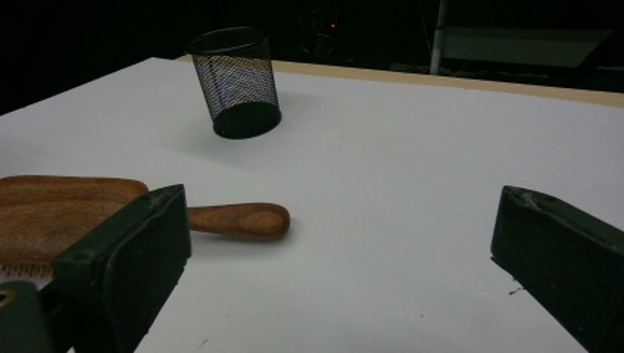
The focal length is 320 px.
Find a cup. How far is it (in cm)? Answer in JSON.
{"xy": [230, 52], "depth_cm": 29.9}
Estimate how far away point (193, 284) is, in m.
0.212
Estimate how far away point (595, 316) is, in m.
0.065
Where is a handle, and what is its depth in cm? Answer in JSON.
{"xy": [256, 222], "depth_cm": 22.1}
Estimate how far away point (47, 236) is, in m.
0.208
